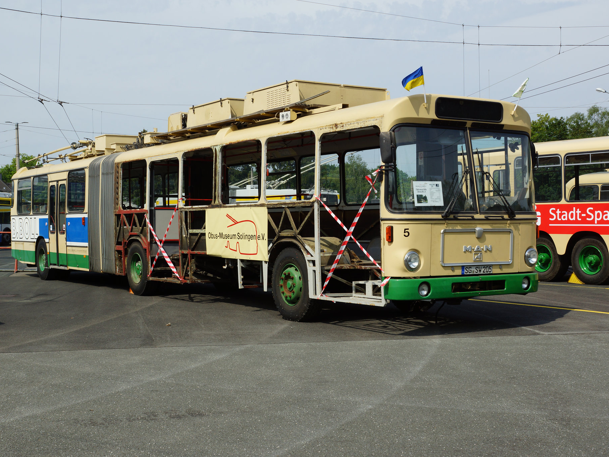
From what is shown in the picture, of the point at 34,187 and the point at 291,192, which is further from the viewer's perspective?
the point at 34,187

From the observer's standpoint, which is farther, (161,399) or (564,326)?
(564,326)

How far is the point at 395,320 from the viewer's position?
10.1 meters

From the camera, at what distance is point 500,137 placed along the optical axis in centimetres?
934

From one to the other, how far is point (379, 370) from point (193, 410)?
2.09 m

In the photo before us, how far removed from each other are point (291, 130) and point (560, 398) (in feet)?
18.7

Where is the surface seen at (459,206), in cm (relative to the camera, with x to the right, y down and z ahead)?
(198, -28, 879)

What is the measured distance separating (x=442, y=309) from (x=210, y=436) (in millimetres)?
7119

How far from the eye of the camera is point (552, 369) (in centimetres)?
672

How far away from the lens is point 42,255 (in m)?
17.8

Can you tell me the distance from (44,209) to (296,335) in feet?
36.3

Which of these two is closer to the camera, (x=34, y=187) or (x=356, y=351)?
(x=356, y=351)

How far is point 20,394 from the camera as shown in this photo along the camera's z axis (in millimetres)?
5941

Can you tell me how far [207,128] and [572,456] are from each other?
365 inches

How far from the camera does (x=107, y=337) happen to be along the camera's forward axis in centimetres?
891

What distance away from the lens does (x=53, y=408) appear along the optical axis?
18.0ft

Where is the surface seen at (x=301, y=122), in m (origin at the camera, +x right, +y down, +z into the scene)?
(-0.04, -1.55, 10.00)

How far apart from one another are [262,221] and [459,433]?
6045 millimetres

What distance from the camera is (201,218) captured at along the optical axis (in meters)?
12.2

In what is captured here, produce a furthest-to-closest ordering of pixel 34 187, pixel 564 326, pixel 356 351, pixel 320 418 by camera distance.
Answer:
pixel 34 187, pixel 564 326, pixel 356 351, pixel 320 418

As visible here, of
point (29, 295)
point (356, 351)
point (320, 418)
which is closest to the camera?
point (320, 418)

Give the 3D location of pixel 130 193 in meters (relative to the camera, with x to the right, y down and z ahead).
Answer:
(-3.58, -0.71, 14.13)

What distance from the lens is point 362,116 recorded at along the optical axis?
8915mm
